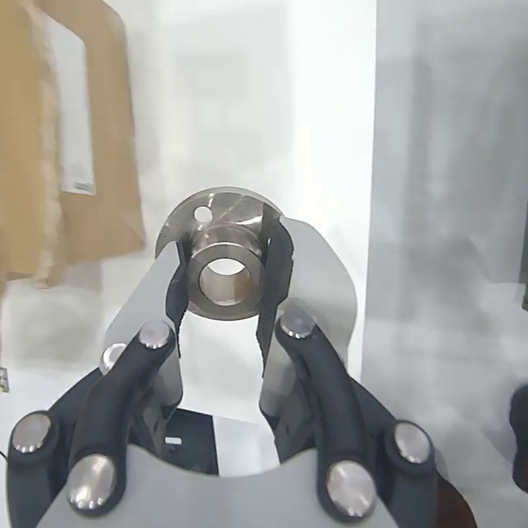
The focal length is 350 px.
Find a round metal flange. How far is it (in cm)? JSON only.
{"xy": [221, 224], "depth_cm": 12.8}
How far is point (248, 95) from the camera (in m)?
0.307
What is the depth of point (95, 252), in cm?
27.5
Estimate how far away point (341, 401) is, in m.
0.069
